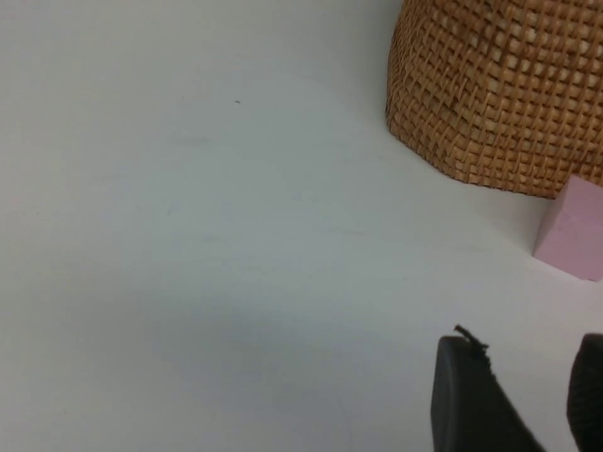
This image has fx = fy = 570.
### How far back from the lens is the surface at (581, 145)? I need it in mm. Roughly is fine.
308 mm.

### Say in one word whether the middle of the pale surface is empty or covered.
Empty

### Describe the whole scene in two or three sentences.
A brown woven basket sits at the top right of a smooth, pale surface, with a pink block-like object near it at the right edge. Two dark gripper fingers reach in from the bottom right corner. The rest of the surface is mostly bare, apart from a few tiny specks.

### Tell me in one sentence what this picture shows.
The picture shows a pale tabletop with part of a woven brown basket, a pink block and the dark tips of a gripper.

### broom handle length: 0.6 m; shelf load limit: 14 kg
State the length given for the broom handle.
0.6 m

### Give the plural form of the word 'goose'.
Geese

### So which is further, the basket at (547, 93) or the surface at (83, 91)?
The surface at (83, 91).

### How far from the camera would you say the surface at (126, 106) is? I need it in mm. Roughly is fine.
333 mm.

